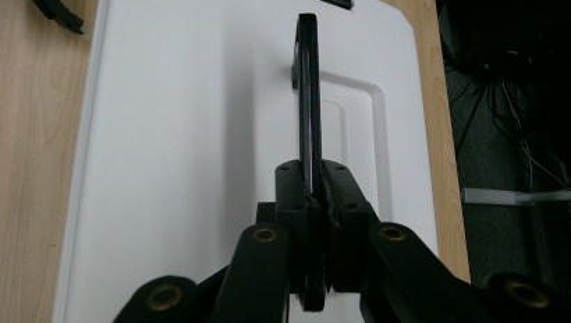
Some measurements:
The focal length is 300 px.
Question: Let me know the depth of pixel (546, 184). (in cm) Just the number.
Answer: 159

Question: Along the viewing direction, how far away is pixel (336, 202), in cm? Just the number.
Answer: 8

Question: Of pixel (561, 270) and pixel (431, 120), which sits deeper in the scene?
Answer: pixel (561, 270)

